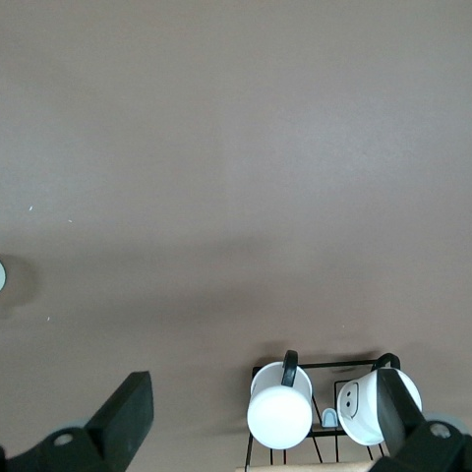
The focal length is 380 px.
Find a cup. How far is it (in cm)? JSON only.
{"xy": [280, 403], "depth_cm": 49.6}
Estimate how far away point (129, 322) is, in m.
0.634
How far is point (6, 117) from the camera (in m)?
0.582
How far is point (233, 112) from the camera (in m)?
0.585
